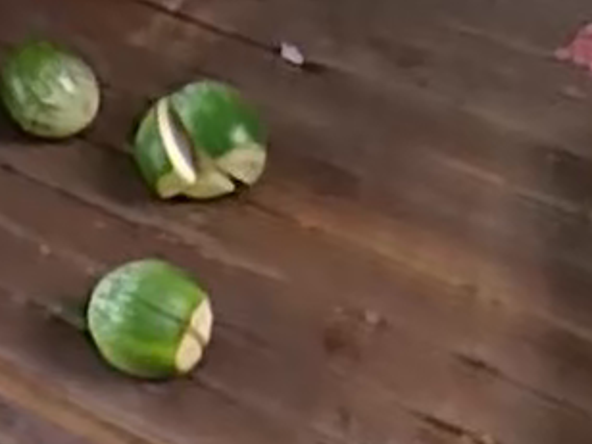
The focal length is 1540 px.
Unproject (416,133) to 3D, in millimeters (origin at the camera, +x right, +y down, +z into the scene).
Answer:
(46, -34, 595)

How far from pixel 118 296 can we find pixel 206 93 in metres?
0.103

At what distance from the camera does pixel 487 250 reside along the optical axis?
21.70 inches

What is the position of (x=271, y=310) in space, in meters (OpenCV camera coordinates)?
(-0.008, 0.031, 0.534)

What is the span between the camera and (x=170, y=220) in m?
0.561

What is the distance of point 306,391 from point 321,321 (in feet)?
0.100

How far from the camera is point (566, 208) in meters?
0.565

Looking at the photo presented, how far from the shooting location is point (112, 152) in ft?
1.940

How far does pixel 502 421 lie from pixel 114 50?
0.235m

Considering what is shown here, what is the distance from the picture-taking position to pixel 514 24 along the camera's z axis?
2.111 ft

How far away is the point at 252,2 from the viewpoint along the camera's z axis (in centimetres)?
65.1

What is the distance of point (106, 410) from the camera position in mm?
495

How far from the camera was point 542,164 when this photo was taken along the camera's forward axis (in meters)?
0.582

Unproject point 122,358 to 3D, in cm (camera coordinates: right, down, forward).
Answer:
(-5.6, 4.4, 49.4)

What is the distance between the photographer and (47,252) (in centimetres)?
55.5

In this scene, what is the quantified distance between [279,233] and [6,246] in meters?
0.100

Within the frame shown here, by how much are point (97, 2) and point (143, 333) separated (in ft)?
0.708

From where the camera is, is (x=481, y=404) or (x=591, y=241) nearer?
(x=481, y=404)
